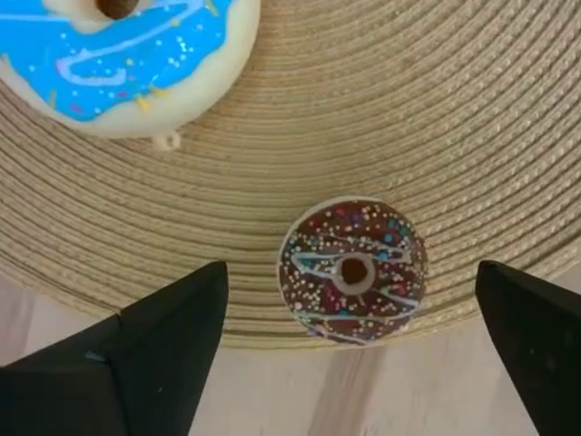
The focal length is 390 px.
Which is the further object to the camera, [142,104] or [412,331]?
[412,331]

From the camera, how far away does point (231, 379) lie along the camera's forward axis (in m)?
0.146

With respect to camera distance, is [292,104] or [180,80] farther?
[292,104]

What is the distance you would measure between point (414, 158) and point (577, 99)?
0.058 metres

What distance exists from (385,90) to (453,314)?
8.1 centimetres

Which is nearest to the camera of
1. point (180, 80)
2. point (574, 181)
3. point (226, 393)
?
point (180, 80)

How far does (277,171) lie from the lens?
5.31 inches

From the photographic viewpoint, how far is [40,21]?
106mm

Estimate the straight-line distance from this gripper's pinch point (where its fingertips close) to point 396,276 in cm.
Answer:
1.5

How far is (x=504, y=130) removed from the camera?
0.126m

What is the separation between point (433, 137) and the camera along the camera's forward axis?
12.9 cm

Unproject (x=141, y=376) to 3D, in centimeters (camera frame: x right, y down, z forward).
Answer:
(-2.4, 2.6, 6.7)

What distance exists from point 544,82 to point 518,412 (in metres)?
0.119

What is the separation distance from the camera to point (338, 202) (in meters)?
0.120

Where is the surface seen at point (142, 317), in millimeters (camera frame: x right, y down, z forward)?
(-27, 18, 75)

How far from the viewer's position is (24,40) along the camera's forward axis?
10.7 cm

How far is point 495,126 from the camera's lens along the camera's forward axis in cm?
12.6

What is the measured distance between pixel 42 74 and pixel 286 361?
0.115m

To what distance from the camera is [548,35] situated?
0.121 m

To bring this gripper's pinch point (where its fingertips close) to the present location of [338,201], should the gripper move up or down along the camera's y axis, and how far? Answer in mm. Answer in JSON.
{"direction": "up", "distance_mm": 23}

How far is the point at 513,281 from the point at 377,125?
0.065 m

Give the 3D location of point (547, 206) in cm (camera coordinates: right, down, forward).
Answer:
(8.8, -0.4, 12.8)

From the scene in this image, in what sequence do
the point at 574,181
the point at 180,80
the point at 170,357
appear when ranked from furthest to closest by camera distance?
the point at 574,181 > the point at 180,80 > the point at 170,357

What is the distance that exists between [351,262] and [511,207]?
0.061m

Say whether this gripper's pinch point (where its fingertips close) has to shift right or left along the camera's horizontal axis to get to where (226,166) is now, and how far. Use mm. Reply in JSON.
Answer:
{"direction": "left", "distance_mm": 41}

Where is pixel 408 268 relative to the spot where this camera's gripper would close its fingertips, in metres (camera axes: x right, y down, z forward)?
(0.015, -0.003, 0.008)

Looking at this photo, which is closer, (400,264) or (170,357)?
(170,357)
